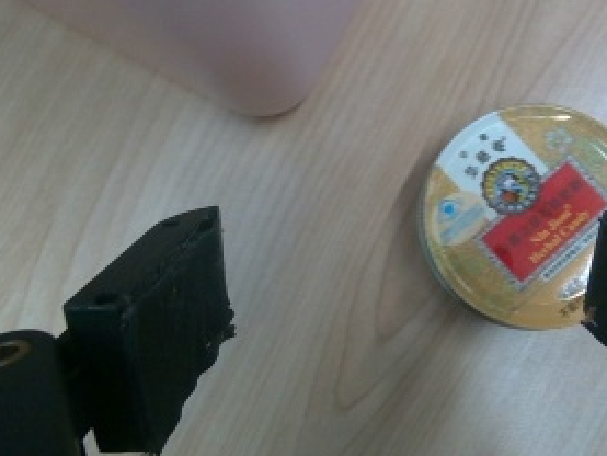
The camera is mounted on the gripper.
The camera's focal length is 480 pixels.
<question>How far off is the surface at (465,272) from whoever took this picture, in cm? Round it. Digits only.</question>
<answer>14</answer>
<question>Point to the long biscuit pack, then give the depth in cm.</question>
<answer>can't see any long biscuit pack</answer>
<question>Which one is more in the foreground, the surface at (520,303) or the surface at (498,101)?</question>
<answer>surface at (520,303)</answer>
